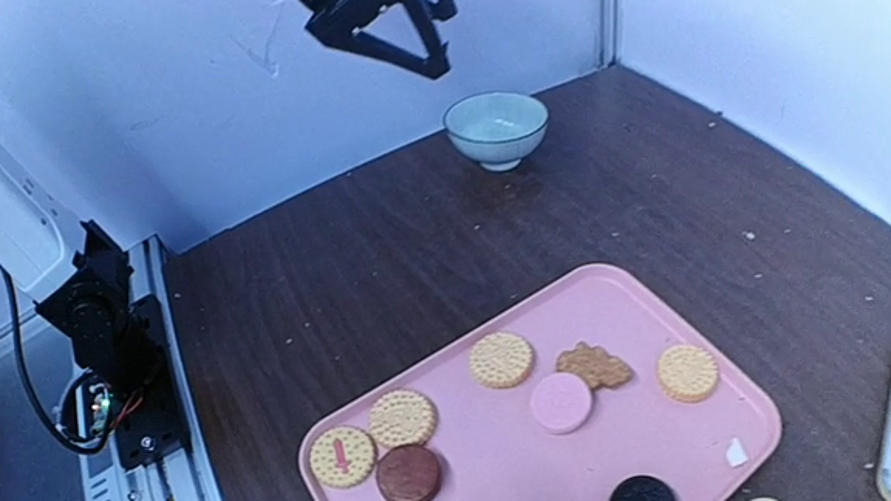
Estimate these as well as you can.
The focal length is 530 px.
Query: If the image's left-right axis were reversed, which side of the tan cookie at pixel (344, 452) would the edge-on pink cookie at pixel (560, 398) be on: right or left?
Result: Left
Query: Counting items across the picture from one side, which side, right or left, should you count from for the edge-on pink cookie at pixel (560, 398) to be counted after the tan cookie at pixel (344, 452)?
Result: Left
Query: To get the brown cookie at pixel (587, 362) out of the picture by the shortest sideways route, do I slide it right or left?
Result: Right
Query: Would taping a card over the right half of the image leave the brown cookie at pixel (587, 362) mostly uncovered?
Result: No
